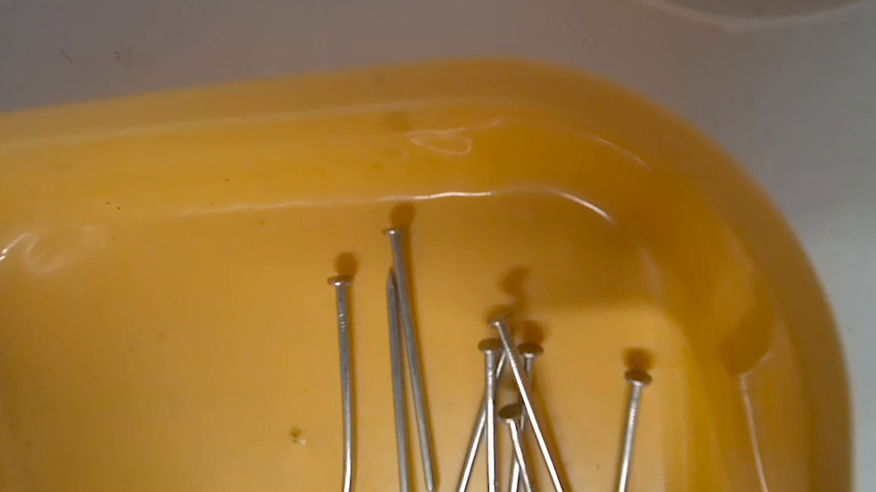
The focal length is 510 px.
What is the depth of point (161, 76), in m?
0.15
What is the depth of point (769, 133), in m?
0.12
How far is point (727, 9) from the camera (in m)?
0.12
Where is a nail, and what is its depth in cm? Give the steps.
Pixel: (392, 232)
Edges: (393, 227), (436, 491)
Size in pixels = sqrt((436 - 393)**2 + (491 - 227)**2) = 267 px
Physical size ~ 7.2 cm
Distance = focal length * physical size / size in pixels = 510 * 7.2 / 267 = 13.8 cm
